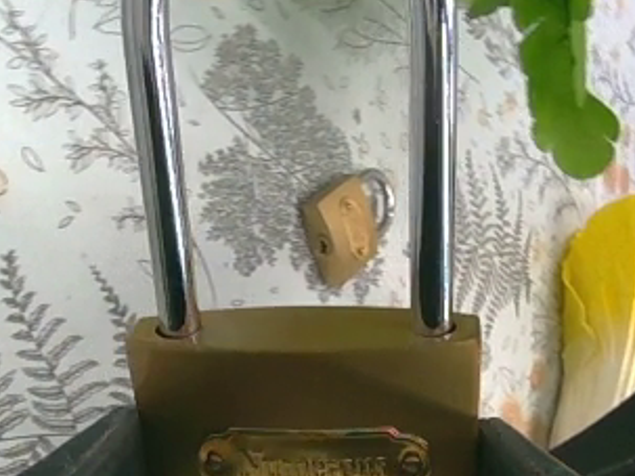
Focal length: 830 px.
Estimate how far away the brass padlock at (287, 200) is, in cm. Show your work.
True span ≈ 4.7 cm
Endpoints: (144, 203), (452, 197)
Span in the image = √((452 - 144)² + (203 - 197)²) = 308 px
Depth = focal length · true span / span in the image = 830 · 4.7 / 308 = 12.7 cm
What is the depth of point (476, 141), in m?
0.452
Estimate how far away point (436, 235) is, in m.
0.125
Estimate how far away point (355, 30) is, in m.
0.354
